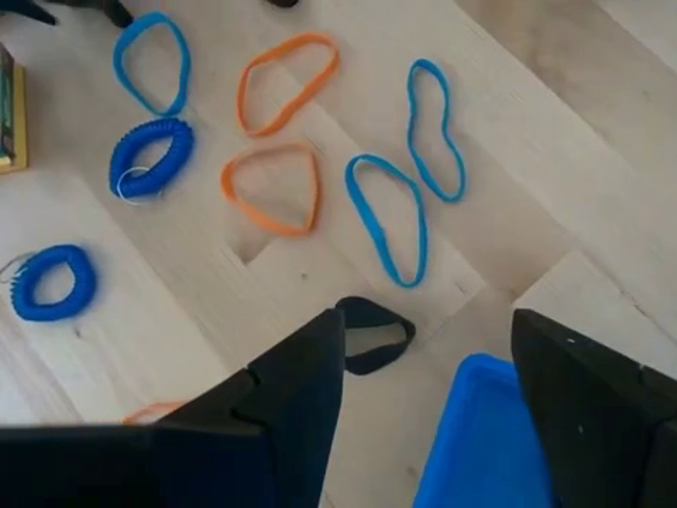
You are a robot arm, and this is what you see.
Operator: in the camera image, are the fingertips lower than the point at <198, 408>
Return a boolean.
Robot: False.
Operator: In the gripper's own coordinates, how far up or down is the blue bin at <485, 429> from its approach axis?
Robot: It's 0.110 meters down in the gripper's frame.
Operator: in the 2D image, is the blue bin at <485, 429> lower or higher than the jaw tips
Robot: In the 2D image, the blue bin at <485, 429> appears lower than the jaw tips.
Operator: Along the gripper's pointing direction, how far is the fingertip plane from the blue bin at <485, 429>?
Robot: Looks like 0.090 meters.
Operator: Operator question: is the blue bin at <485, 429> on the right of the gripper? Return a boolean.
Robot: True
